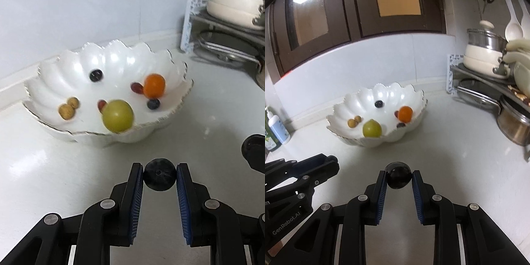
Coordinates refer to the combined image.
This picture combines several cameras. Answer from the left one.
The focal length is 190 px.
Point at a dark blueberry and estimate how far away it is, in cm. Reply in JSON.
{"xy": [160, 180], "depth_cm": 11.7}
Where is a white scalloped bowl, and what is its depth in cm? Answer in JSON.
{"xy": [53, 75], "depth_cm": 33.0}
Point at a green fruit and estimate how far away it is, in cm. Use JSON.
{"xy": [117, 115], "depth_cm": 26.5}
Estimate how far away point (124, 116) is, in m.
0.268
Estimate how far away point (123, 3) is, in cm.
38.8
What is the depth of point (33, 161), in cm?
23.8
